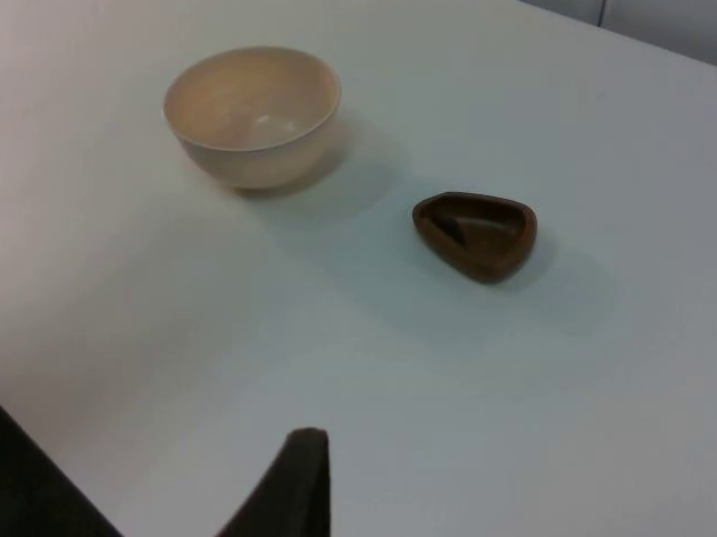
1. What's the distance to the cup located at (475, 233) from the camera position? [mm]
533 millimeters or so.
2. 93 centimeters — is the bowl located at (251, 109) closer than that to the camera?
yes
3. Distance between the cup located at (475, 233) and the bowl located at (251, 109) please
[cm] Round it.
Around 24 centimeters.
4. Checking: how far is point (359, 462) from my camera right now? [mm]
That's 420 millimeters.
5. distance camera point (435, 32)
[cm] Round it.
Somewhere near 76 centimeters.
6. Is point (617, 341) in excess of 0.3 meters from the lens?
yes
